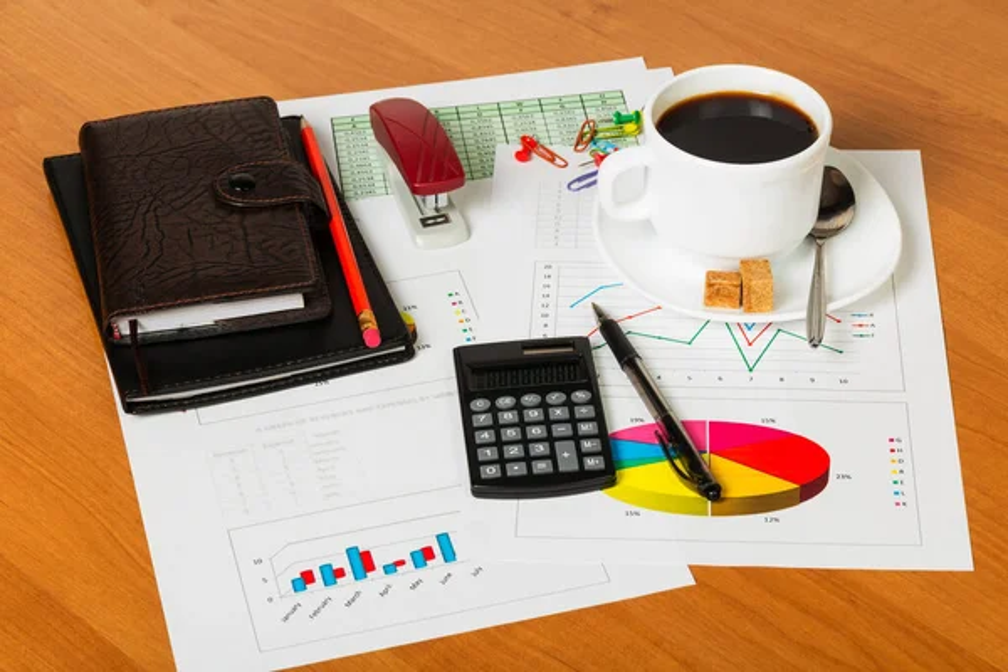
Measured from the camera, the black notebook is 86 cm away.
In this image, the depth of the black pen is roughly 84 cm.
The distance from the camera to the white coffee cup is 85 cm.
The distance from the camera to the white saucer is 89 cm.
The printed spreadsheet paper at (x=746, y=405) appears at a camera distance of 85 cm.
